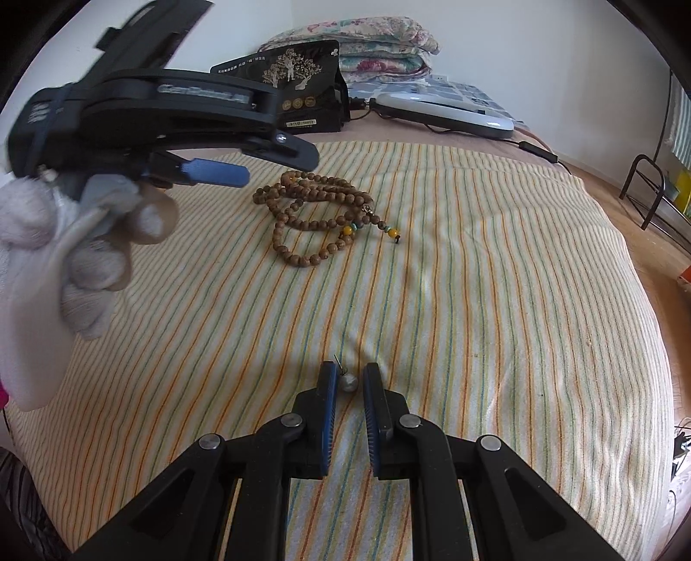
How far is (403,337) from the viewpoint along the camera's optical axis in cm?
12.9

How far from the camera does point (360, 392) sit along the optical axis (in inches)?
4.51

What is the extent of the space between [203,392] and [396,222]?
16.1 cm

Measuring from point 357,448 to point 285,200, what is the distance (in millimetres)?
183

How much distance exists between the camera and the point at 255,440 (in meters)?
0.065

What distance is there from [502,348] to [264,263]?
0.150 meters

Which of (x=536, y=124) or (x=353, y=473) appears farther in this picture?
(x=536, y=124)

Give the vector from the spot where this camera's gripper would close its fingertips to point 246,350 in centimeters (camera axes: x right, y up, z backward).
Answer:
(-5.4, 1.0, -0.2)

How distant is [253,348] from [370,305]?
66 millimetres

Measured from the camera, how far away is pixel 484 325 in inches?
5.04

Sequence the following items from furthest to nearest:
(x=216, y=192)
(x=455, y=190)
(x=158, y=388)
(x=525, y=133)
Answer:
(x=525, y=133), (x=216, y=192), (x=455, y=190), (x=158, y=388)

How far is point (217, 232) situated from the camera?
0.192 meters

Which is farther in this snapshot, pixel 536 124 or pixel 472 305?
pixel 536 124

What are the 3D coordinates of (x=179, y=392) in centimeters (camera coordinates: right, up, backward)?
(-9.1, -5.0, -11.6)

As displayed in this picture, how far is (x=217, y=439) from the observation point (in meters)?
0.064

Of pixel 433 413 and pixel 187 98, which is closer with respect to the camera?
pixel 187 98

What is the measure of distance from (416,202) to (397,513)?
0.656 ft

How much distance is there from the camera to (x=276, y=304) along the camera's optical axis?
14.7 centimetres

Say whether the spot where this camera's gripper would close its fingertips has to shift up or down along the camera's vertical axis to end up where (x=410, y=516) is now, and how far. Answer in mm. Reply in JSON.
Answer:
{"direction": "down", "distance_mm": 51}

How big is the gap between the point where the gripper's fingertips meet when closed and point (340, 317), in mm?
29

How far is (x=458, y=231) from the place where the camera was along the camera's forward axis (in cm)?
17.1

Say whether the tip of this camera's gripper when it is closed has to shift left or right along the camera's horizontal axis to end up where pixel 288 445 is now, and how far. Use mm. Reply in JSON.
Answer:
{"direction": "left", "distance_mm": 19}

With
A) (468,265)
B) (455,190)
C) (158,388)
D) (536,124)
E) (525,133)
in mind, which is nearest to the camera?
(158,388)

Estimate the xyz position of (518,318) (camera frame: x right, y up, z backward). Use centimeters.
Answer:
(9.7, -1.0, -12.9)

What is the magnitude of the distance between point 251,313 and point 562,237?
243 millimetres

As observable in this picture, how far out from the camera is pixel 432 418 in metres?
0.104

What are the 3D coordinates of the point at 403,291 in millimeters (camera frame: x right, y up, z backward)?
(31, 5, -146)
